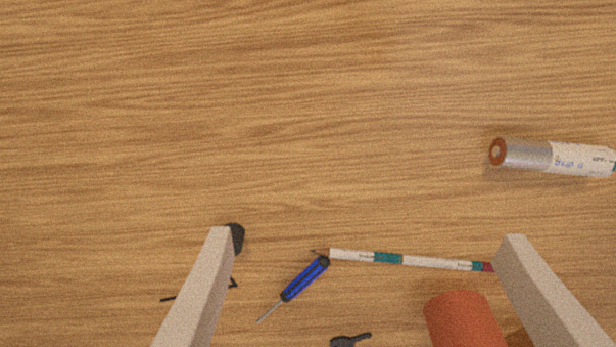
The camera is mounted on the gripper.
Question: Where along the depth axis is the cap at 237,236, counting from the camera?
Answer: 25.0 cm

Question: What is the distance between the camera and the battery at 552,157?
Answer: 20.0 cm

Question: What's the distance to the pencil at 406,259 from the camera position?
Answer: 27.2 cm

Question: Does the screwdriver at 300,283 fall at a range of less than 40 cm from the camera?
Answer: yes

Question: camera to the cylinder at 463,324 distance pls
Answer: 28.1 cm

